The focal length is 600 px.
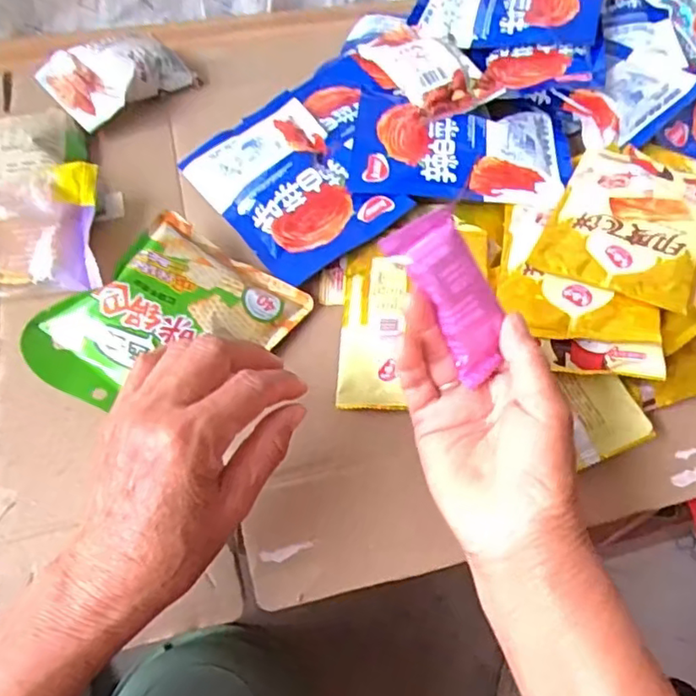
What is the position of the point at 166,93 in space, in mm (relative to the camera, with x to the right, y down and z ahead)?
(-167, -235, 556)

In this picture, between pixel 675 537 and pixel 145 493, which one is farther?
pixel 675 537

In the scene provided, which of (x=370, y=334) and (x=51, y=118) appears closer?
(x=370, y=334)

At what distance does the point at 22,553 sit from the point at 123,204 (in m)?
0.269

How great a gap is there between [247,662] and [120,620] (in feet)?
1.626

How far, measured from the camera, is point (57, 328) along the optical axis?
378 millimetres

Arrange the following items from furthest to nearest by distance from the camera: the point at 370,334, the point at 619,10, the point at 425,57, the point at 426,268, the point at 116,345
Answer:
the point at 619,10 → the point at 425,57 → the point at 370,334 → the point at 116,345 → the point at 426,268

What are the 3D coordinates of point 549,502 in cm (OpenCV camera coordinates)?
(9.4, 7.2, 28.1)

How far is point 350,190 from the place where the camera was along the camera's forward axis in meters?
0.468

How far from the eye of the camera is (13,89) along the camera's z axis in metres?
0.565

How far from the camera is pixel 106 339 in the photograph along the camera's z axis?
375mm

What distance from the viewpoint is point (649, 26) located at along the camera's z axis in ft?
1.810

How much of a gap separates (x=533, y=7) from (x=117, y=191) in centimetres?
40.0

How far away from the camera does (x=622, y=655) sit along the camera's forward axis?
255mm

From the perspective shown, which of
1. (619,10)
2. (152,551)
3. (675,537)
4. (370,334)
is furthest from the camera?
(675,537)

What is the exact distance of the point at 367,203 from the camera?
465mm

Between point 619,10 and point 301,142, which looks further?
point 619,10

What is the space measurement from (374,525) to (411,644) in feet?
1.411

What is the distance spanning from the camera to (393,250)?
0.992 ft

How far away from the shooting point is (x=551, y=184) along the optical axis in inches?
18.66

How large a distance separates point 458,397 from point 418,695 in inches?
20.24

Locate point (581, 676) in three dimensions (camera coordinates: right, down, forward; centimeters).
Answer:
(9.9, 13.9, 25.6)

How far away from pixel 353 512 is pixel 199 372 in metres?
0.136
